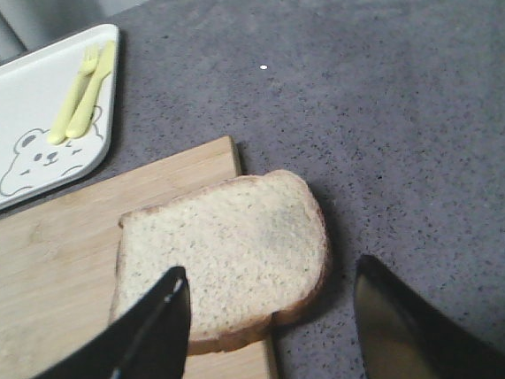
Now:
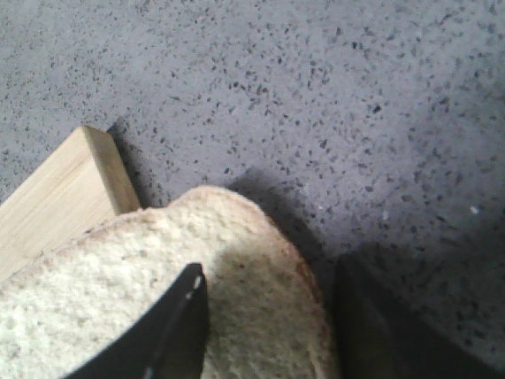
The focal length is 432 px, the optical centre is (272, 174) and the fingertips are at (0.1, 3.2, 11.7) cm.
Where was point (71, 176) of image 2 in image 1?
[215, 157]
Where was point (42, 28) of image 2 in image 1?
[208, 80]
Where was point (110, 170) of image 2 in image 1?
[236, 162]
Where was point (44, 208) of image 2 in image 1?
[194, 167]
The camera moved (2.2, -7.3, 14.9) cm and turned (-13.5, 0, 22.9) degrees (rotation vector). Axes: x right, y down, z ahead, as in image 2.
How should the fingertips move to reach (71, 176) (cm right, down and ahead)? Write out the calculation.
Match in image 1: (215, 157)
Lens distortion: small
With the camera's turn undone = (215, 157) rotated by (13.5, 0, -22.9) degrees = (190, 80)
Parallax in x = 190 - 71 = 119 px
Pixels from centre = 190 - 272 = -82 px
Depth = (focal length * move right - pixels from centre * move ahead) / parallax = (432 * 2.2 - (-82) * 14.9) / 119 = (950.4 - (-1221.8)) / 119 = 2172.2 / 119 = 18.3 cm
Right of the camera = (x - centre x) * depth / focal length = (71 - 272) * 18.3 / 432 = -8.5 cm
Down from the camera = (y - centre y) * depth / focal length = (176 - 174) * 18.3 / 432 = 0.1 cm
Offset = (right, down, depth) - fingertips = (-8.5, 0.1, 18.3) - (0.1, 3.2, 11.7) = (-8.6, -3.1, 6.6) cm
Between the fingers? no
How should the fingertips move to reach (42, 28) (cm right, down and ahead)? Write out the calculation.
Match in image 1: (208, 80)
Lens distortion: small
With the camera's turn undone = (208, 80) rotated by (13.5, 0, -22.9) degrees = (148, 5)
Parallax in x = 148 - 42 = 106 px
Pixels from centre = 148 - 272 = -124 px
Depth = (focal length * move right - pixels from centre * move ahead) / parallax = (432 * 2.2 - (-124) * 14.9) / 106 = (950.4 - (-1847.6)) / 106 = 2798 / 106 = 26.4 cm
Right of the camera: about -13.9 cm
Down from the camera: about -8.8 cm
Offset = (right, down, depth) - fingertips = (-13.9, -8.8, 26.4) - (0.1, 3.2, 11.7) = (-14.0, -12.0, 14.7) cm
Between the fingers? no
